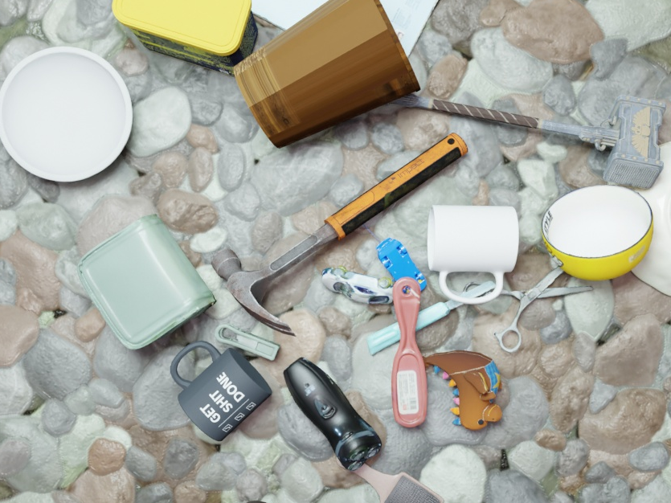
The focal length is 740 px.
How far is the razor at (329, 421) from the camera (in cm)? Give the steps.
Edge pixels: (292, 363), (368, 461)
Actual size across the line of sight ~ 14.0 cm
Apparent size = sqrt((368 - 292)**2 + (461 - 363)**2) = 124 px
Distance = focal length * actual size / apparent size = 740 * 14.0 / 124 = 83.5 cm
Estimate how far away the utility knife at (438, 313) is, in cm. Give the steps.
Edge pixels: (367, 348), (492, 281)
Actual size across the line of sight ~ 16.3 cm
Apparent size = sqrt((492 - 367)**2 + (348 - 281)**2) = 142 px
Distance = focal length * actual size / apparent size = 740 * 16.3 / 142 = 84.9 cm
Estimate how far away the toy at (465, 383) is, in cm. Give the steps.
Edge pixels: (468, 350), (468, 429)
Actual size across the line of sight ~ 9.1 cm
Apparent size = 429 - 350 = 79 px
Distance = focal length * actual size / apparent size = 740 * 9.1 / 79 = 85.2 cm
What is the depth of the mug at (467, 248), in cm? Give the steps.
Edge pixels: (473, 205), (473, 304)
Actual size across the line of sight ~ 11.2 cm
Apparent size = 304 - 205 = 99 px
Distance = focal length * actual size / apparent size = 740 * 11.2 / 99 = 83.7 cm
